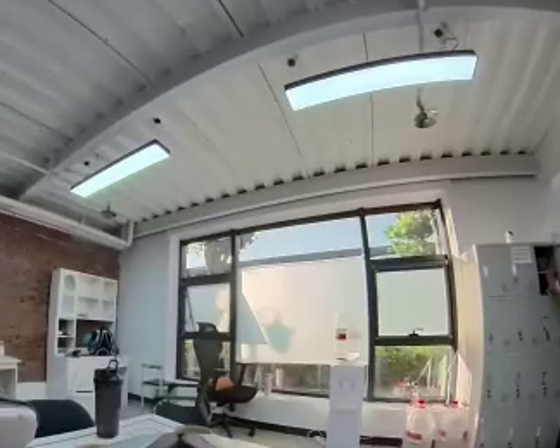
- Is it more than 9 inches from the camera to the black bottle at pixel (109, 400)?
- yep
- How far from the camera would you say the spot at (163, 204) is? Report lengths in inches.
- 137.9 inches
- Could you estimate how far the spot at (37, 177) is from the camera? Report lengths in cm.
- 216.3 centimeters
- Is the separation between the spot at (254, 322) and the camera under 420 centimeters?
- yep
